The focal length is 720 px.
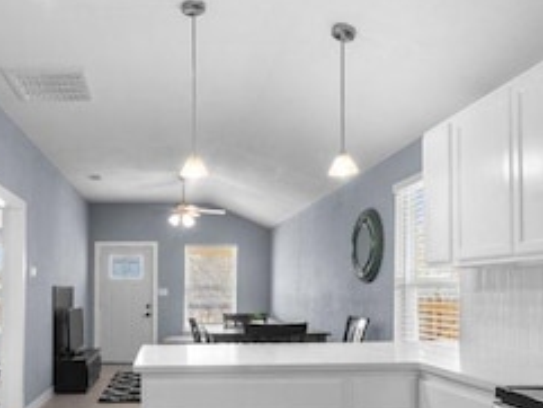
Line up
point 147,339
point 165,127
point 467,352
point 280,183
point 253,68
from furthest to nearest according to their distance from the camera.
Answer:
1. point 147,339
2. point 280,183
3. point 165,127
4. point 253,68
5. point 467,352

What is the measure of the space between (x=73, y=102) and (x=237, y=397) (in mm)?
3261

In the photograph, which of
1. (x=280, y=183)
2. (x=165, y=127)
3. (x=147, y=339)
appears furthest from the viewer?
(x=147, y=339)

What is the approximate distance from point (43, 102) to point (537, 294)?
3715mm

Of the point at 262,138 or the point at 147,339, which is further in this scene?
the point at 147,339

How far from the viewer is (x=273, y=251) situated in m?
11.5

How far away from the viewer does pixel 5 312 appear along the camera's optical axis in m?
6.03

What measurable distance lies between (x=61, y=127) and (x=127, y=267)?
17.2ft

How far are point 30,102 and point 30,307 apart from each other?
2.20 metres

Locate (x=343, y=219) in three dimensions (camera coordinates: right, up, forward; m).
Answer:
(0.68, -0.19, 7.55)

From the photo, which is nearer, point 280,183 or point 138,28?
point 138,28

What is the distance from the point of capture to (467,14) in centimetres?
362

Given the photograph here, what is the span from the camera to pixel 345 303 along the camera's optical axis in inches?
294

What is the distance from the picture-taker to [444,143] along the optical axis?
11.5 feet

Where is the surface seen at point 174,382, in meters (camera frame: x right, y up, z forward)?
(-0.40, -0.74, 2.91)

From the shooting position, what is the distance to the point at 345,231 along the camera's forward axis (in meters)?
7.46

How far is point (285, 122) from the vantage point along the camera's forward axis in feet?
19.4

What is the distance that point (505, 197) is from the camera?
9.71 feet

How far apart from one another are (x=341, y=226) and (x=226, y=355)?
4379 millimetres

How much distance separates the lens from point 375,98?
4.91 meters

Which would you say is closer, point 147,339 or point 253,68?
point 253,68

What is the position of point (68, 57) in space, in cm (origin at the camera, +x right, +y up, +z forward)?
(-126, 90, 447)

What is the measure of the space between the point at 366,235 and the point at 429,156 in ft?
10.1
